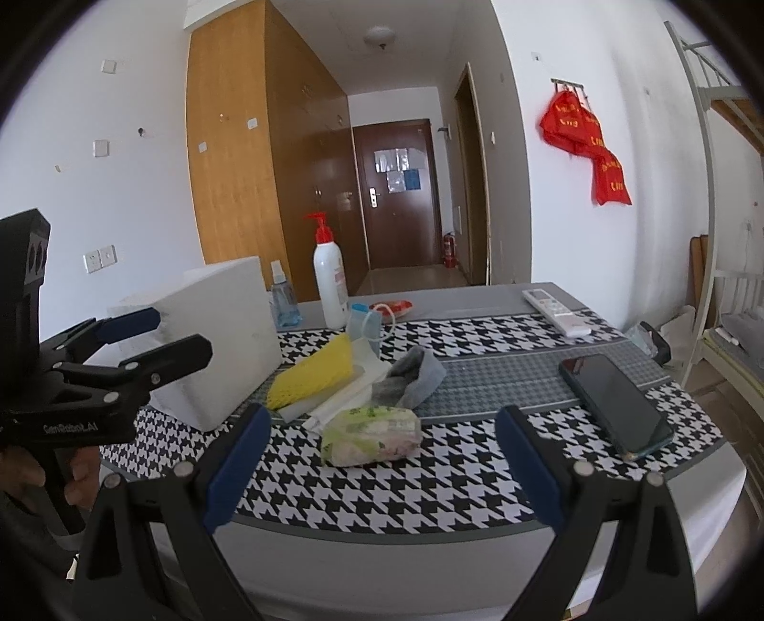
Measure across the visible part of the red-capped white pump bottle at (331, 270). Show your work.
Actual span ≈ 5.1 cm
Endpoints: (314, 273), (344, 268)
Apparent span = √((344 − 314)² + (273 − 268)²) = 30 px
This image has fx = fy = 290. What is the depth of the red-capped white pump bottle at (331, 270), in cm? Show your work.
Depth = focal length × actual span / apparent span = 290 × 5.1 / 30 = 49.3 cm
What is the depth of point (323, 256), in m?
0.46
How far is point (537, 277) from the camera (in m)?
1.31
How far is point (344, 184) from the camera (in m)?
2.90
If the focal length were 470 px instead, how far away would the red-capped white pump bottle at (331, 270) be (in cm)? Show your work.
Depth = focal length × actual span / apparent span = 470 × 5.1 / 30 = 79.9 cm
